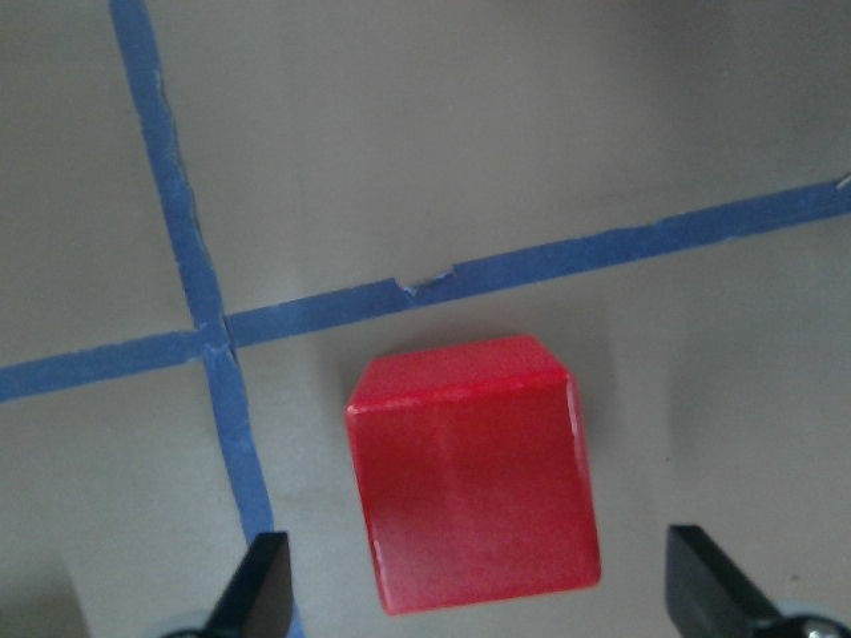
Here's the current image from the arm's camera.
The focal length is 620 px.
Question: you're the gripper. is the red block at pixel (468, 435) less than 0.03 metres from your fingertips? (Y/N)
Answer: N

